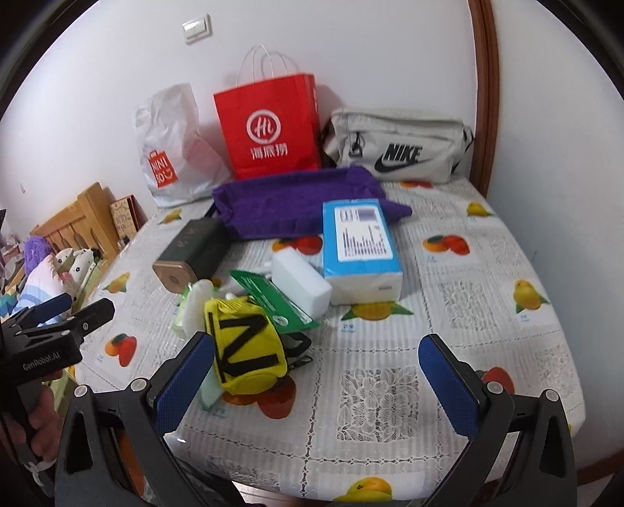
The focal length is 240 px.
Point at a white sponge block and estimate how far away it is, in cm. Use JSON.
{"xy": [300, 282], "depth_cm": 25.7}
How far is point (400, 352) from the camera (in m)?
0.236
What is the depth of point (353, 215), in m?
0.330
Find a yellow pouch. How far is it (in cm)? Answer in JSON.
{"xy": [250, 358], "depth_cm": 21.6}
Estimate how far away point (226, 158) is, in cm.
60.3
